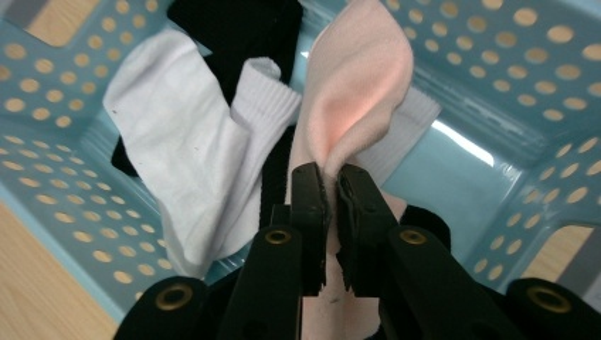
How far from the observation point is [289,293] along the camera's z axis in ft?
0.176

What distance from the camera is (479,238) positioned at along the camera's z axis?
0.588 ft

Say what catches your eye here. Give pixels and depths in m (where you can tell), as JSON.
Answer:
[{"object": "pink sock", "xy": [359, 92]}, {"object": "black sock", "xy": [233, 31], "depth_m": 0.218}, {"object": "white sock", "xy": [180, 155], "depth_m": 0.192}]

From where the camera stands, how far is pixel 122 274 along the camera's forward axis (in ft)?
0.476

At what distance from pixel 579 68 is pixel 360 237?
0.135m

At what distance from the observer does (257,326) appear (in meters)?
0.048

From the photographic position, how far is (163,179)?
7.71 inches

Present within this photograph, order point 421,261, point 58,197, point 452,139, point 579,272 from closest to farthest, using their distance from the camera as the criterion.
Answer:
1. point 421,261
2. point 579,272
3. point 58,197
4. point 452,139

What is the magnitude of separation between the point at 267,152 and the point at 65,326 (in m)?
0.198

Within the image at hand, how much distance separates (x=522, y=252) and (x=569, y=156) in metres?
0.059

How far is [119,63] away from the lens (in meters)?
0.225

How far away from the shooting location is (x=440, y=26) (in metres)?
0.164

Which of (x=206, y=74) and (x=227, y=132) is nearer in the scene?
(x=227, y=132)

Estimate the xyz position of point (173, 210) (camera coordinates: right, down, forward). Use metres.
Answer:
(-0.076, 0.025, 0.186)

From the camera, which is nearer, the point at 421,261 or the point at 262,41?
the point at 421,261

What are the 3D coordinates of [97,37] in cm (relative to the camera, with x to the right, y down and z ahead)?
(-13.5, -8.8, 20.4)

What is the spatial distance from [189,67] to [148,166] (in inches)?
2.94

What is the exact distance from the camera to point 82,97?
21.9 centimetres
